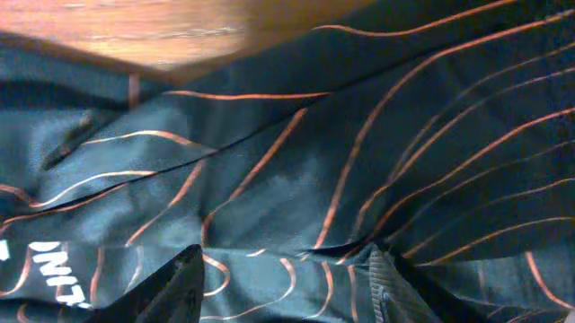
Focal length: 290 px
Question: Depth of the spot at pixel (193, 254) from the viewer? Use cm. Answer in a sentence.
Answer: The depth of the spot at pixel (193, 254) is 8.7 centimetres.

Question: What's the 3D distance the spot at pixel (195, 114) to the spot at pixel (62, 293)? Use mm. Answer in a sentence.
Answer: A straight line from the spot at pixel (195, 114) to the spot at pixel (62, 293) would be 117 millimetres long.

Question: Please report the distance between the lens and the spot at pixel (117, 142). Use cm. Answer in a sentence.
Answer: The camera sees the spot at pixel (117, 142) at a depth of 9.4 centimetres.

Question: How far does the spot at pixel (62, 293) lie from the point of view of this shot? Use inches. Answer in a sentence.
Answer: In this image, the depth of the spot at pixel (62, 293) is roughly 5.3 inches.

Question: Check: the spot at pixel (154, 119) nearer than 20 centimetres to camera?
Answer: Yes.

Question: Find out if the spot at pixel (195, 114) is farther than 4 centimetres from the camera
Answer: Yes.

